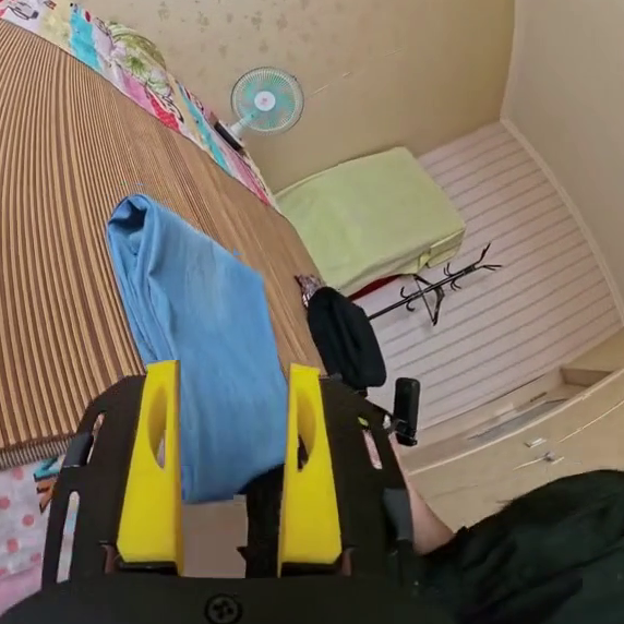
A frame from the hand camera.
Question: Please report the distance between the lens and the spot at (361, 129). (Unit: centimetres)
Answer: Approximately 201.4 cm

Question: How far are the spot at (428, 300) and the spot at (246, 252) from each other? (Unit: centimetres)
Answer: Approximately 191.8 cm

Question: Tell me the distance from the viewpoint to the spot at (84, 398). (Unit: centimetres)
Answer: Approximately 18.4 cm

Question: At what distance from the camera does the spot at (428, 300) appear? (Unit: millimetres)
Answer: Approximately 2364 mm

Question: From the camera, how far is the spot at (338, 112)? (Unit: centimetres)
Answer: Approximately 181.5 cm

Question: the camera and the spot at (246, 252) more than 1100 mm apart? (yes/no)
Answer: No

